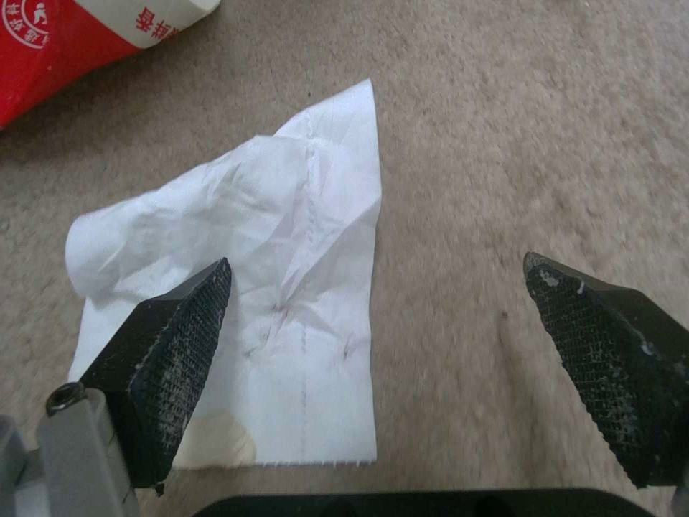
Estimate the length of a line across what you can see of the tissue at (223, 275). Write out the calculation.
Actual size ≈ 11.0 cm
Endpoints: (70, 281), (371, 271)
Size in pixels = √((371 − 70)² + (281 − 271)²) = 301 px
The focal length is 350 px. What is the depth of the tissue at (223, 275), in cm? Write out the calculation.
Depth = focal length × actual size / size in pixels = 350 × 11.0 / 301 = 12.8 cm
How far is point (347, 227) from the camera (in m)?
0.140
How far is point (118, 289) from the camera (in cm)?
12.7
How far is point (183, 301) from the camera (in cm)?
9.2
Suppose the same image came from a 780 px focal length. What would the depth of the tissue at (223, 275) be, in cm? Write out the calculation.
Depth = focal length × actual size / size in pixels = 780 × 11.0 / 301 = 28.5 cm
